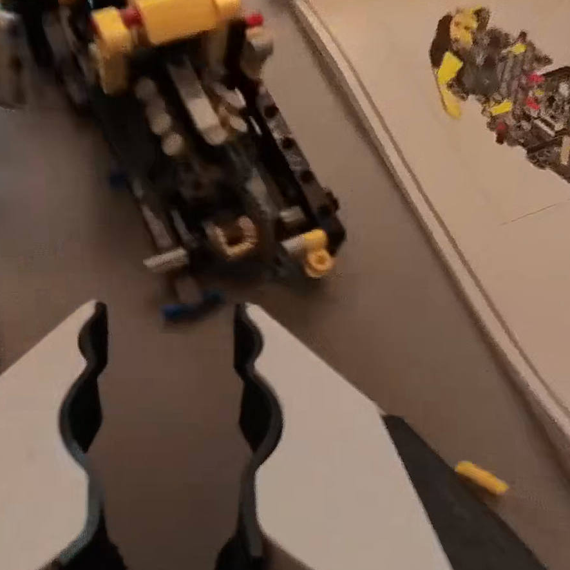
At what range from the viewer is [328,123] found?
0.850 feet

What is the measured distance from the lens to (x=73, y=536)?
6.3 cm

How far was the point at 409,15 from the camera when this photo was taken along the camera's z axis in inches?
11.46

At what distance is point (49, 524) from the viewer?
2.51 inches

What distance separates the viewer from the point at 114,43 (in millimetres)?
171

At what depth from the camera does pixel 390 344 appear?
8.57 inches

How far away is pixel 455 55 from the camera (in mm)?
286
